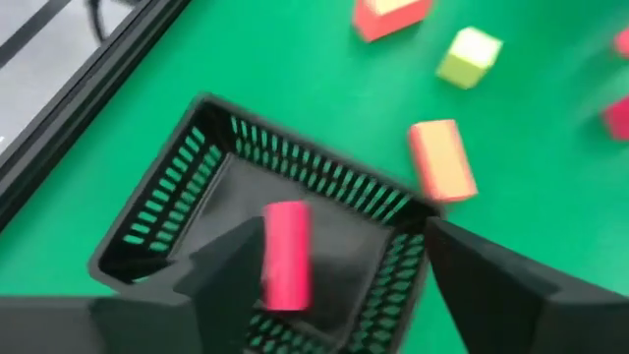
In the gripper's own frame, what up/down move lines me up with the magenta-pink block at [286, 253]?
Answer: 5.3 cm down
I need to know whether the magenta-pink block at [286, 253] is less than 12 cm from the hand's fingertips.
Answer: yes
